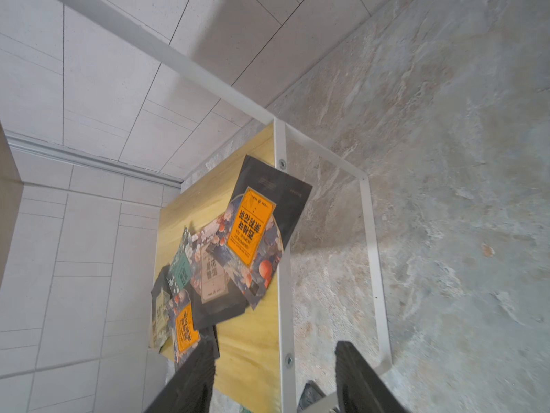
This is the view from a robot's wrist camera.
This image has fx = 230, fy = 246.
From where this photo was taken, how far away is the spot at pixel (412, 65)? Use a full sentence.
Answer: Judging by eye, the spot at pixel (412, 65) is 27.5 cm from the camera.
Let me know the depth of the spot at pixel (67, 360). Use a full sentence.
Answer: The camera depth at the spot at pixel (67, 360) is 59.2 cm.
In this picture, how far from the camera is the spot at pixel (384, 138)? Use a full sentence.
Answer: The z-distance from the camera to the spot at pixel (384, 138) is 28.6 cm.
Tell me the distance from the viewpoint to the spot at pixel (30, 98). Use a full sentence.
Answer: The camera is separated from the spot at pixel (30, 98) by 49.2 cm.
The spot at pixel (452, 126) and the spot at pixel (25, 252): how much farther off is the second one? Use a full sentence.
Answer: How much farther the spot at pixel (25, 252) is than the spot at pixel (452, 126) from the camera: 35.5 cm.
